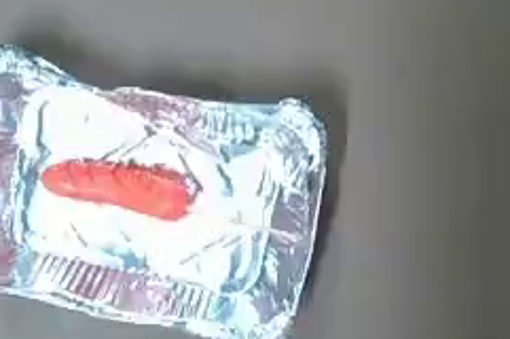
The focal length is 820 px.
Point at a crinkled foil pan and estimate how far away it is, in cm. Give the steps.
Location: (280, 251)
Edges: (112, 321), (154, 92)
Apparent size = sqrt((154 - 112)**2 + (321 - 92)**2) = 233 px
True size ~ 14.6 cm
Distance from the camera = focal length * true size / apparent size = 820 * 14.6 / 233 = 51.4 cm
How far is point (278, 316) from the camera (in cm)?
52.3
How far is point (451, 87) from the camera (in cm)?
52.5
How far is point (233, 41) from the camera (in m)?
0.53
